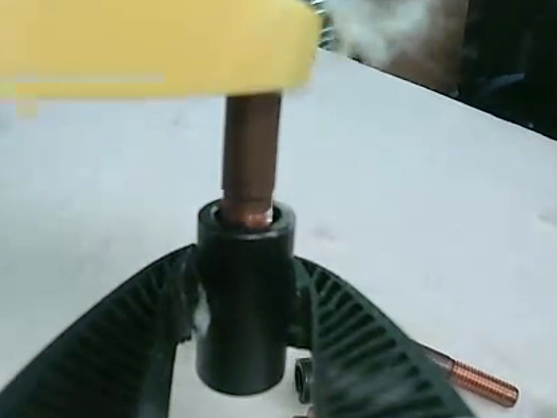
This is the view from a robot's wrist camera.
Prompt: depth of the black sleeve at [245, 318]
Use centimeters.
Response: 12.4

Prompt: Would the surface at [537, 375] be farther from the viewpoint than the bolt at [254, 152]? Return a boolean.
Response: True

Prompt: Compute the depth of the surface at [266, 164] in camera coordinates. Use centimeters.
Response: 11.7

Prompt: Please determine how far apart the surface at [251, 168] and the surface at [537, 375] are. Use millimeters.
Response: 216

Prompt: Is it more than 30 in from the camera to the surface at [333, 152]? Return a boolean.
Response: False

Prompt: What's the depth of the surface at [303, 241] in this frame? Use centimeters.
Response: 32.7

